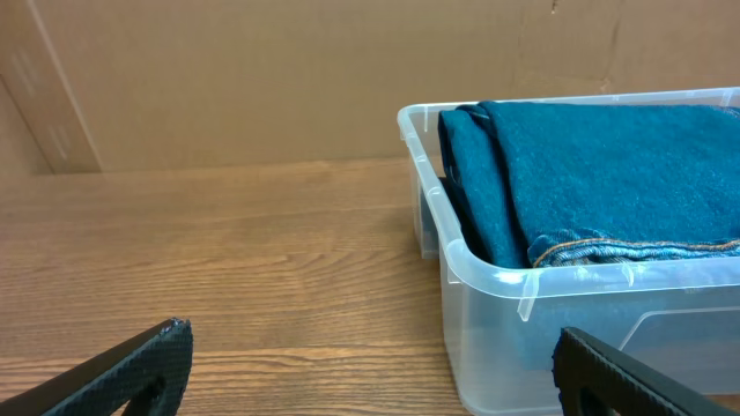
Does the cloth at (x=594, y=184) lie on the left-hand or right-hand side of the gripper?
right

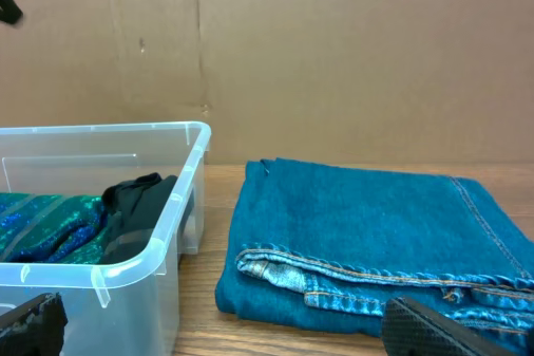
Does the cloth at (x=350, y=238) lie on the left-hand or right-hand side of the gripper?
right

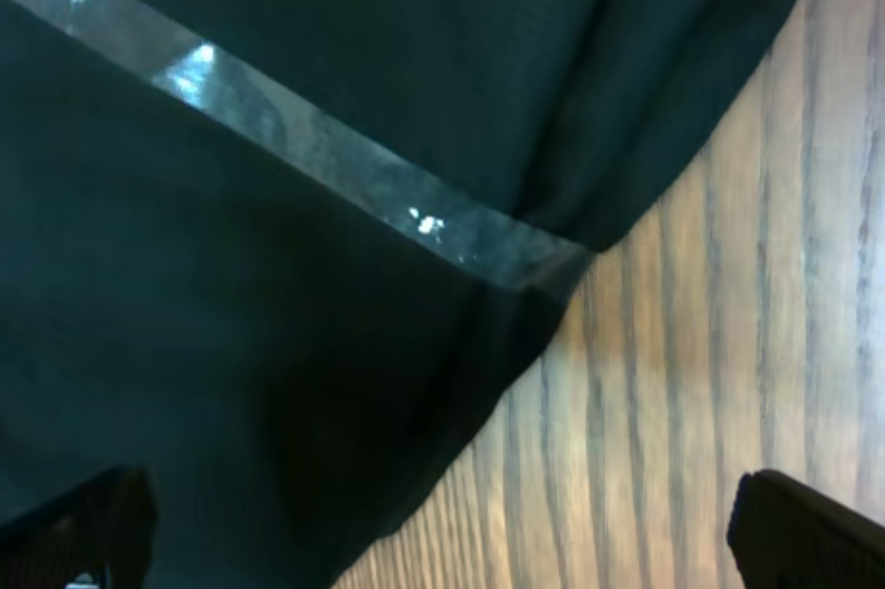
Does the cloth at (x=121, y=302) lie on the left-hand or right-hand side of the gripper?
left

